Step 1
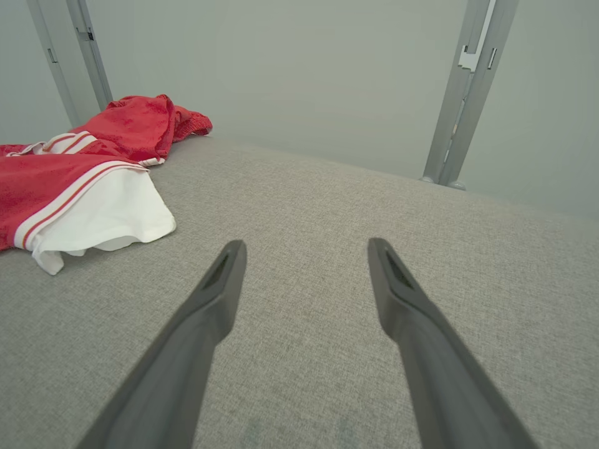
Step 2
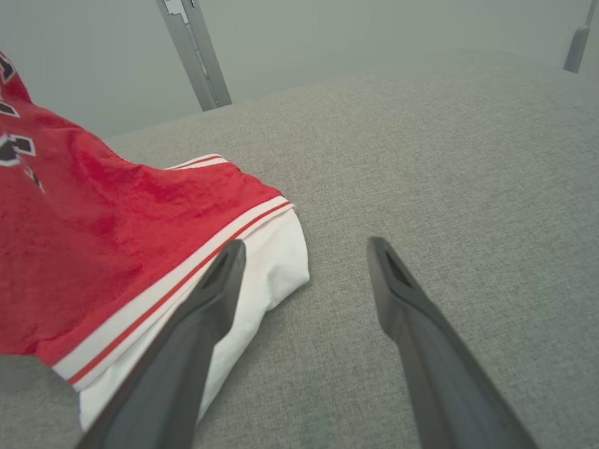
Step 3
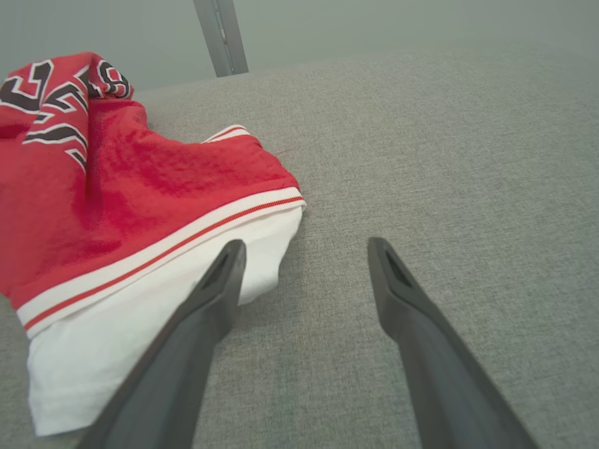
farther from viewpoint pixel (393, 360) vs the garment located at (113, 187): The garment located at (113, 187).
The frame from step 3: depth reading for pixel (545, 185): 192 millimeters.
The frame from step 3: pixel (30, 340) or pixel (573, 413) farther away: Pixel (30, 340).
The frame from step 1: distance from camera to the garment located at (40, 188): 286 millimeters.
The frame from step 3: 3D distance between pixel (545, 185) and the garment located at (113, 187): 272 millimeters.
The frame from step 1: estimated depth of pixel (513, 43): 520 millimeters.
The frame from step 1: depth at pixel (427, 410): 63 millimeters.
